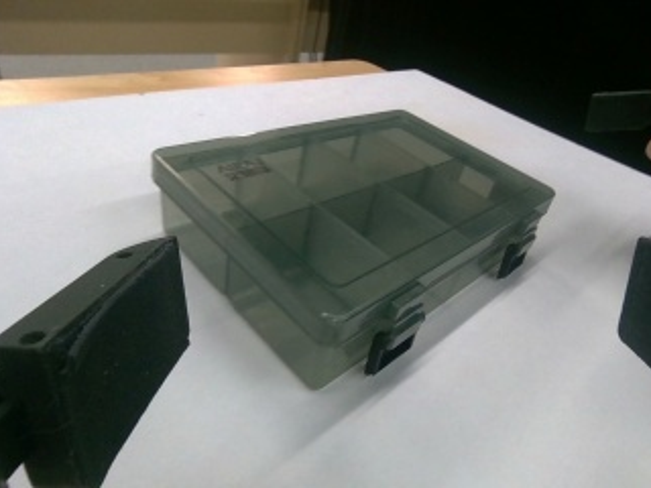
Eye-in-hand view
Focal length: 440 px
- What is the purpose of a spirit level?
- A spirit level is used to check whether a surface is perfectly horizontal or vertical.
- Can you tell how far the box at (x=342, y=230) is from the camera? Tell me briefly.
- 7.8 inches or so.
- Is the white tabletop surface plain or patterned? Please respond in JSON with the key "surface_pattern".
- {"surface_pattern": "plain"}
- Can you tell if pixel (x=153, y=167) is closer to the camera than pixel (x=296, y=371)?
- no
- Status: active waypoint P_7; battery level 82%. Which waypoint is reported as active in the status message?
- Waypoint P_7
- The box at (x=342, y=230) from pixel (x=558, y=76), distance? Tell me briefly.
- Looks like 38.3 inches.
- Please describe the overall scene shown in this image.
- A translucent, dark greenish-grey plastic case with internal dividers and black latches rests closed on a white surface. Black gripper parts are visible at the left and right edges of the view. The background includes a strip of light wood and a dark area at the upper right.
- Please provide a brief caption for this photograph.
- Translucent compartment case between gripper fingers
